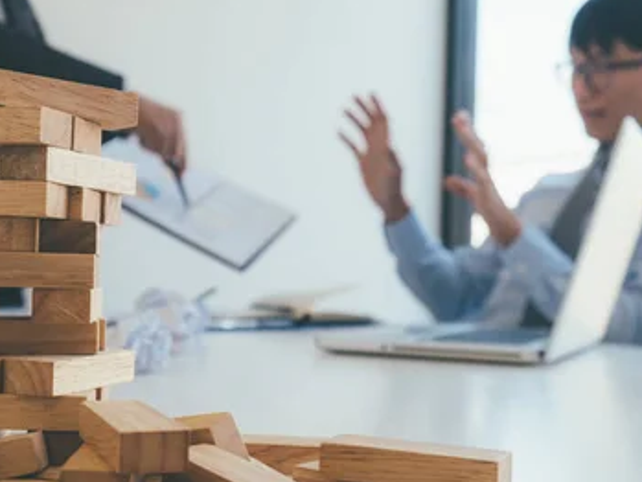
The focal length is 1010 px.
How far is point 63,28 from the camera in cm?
264

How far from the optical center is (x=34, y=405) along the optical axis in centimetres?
53

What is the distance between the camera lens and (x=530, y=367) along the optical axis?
4.37 ft

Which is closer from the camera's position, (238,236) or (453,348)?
(453,348)

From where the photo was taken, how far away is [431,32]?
345 cm

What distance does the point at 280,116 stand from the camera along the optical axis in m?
3.11

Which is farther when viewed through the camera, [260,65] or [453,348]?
[260,65]

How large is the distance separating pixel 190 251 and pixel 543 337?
156 centimetres

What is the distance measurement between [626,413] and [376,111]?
138 centimetres

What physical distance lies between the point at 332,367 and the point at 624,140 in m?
0.54

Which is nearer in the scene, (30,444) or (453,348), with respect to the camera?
(30,444)

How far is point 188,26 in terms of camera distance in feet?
9.53

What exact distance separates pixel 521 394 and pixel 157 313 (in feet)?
1.56

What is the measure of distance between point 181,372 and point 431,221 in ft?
8.03

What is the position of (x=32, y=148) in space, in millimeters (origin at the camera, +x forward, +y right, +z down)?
(547, -158, -51)

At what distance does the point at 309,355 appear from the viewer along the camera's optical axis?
139 cm

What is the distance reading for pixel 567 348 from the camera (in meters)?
1.46

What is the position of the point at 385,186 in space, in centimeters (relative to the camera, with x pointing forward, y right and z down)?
(234, 15, -12)

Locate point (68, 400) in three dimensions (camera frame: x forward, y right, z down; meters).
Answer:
(0.52, -0.13, 0.08)

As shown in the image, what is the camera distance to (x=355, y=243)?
3.28 metres

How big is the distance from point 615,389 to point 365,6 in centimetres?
237

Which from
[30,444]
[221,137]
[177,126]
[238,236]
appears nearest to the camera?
[30,444]

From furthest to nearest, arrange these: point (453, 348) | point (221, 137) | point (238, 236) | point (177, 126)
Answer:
point (221, 137)
point (177, 126)
point (238, 236)
point (453, 348)
